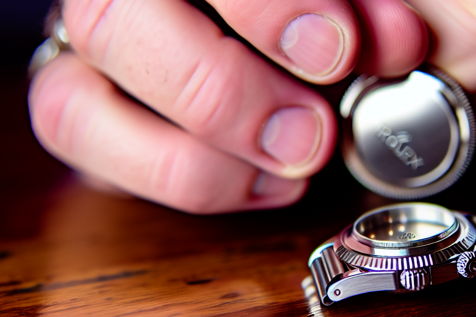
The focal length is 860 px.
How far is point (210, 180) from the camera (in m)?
0.187
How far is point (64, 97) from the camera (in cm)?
20.3
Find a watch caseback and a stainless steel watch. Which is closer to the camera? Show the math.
Watch caseback: pixel (407, 133), depth ≈ 18.5 cm
Stainless steel watch: pixel (402, 251), depth ≈ 15.1 cm
Comparison: 15.1 < 18.5
Closer to the camera: stainless steel watch
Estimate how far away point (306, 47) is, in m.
0.170
